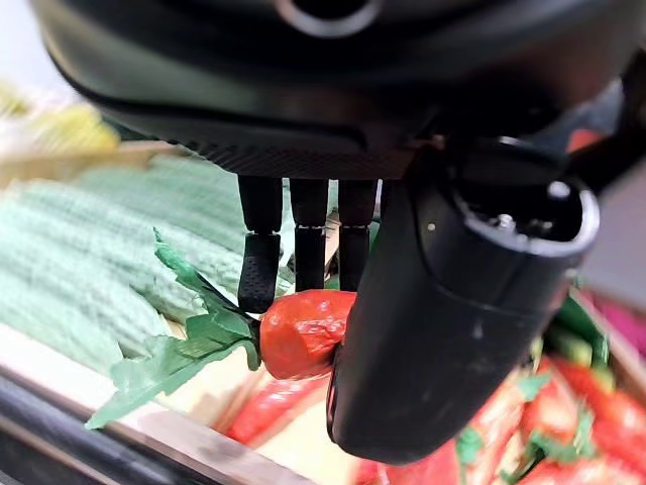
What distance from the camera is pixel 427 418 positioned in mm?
74

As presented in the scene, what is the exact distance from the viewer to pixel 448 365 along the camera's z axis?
0.204 ft

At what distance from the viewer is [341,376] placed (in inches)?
3.34

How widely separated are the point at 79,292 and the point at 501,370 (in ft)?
0.90

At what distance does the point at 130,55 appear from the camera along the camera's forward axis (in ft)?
0.15

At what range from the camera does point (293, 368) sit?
0.348ft

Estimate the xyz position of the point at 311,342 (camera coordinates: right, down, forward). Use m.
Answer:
(-0.009, 0.030, 0.104)

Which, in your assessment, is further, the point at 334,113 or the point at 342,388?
the point at 342,388

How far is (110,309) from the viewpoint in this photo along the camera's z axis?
8.71 inches

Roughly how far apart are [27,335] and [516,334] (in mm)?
259

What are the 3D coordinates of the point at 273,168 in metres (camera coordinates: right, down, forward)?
(-0.018, -0.023, 0.085)

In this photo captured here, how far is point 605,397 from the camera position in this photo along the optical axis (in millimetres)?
325

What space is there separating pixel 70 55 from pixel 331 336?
0.299 ft

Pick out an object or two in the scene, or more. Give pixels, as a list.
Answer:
- carrot [303,332]

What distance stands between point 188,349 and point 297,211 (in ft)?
0.26

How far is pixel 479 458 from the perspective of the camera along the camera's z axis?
21.1cm

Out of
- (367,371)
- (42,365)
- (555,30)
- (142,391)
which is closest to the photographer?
(555,30)

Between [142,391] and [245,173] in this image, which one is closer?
[245,173]
